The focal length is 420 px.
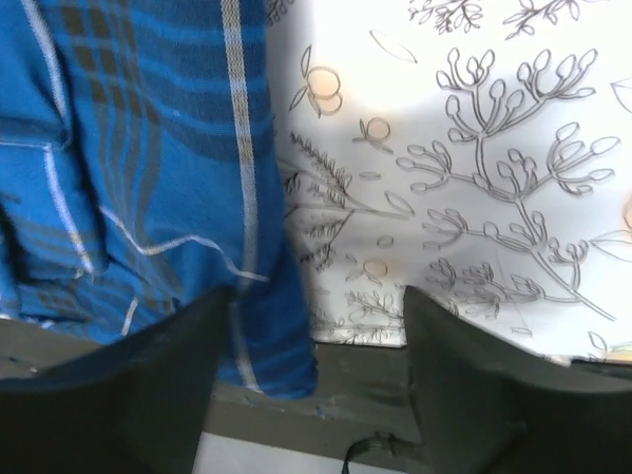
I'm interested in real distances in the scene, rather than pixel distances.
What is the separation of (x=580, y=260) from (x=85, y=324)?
24.4 centimetres

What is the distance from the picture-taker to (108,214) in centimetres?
16.0

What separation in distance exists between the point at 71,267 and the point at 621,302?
216 mm

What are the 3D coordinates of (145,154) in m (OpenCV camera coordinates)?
(-0.054, -0.026, 0.131)

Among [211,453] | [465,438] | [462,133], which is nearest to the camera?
[465,438]

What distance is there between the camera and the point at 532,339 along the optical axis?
151 millimetres

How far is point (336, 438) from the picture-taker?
0.254 metres

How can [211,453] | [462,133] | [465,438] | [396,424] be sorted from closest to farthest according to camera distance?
[465,438] < [462,133] < [396,424] < [211,453]

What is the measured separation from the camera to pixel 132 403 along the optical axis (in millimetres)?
73

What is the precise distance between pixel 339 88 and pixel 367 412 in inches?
6.85

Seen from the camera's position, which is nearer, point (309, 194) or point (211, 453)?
point (309, 194)

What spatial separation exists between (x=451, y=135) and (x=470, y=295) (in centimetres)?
6.2

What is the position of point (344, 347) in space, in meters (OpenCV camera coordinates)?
(0.013, 0.052, 0.192)

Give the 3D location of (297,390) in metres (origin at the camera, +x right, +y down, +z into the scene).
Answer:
(-0.008, 0.063, 0.168)

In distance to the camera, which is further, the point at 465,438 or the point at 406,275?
the point at 406,275

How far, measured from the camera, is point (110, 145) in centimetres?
13.9

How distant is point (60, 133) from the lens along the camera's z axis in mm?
140

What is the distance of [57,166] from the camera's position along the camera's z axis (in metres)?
0.145

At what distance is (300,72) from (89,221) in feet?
0.333

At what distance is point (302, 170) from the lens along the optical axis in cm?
13.7

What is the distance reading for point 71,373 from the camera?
0.072m

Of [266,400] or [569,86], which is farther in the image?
[266,400]

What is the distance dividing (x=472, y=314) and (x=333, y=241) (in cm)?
5.8
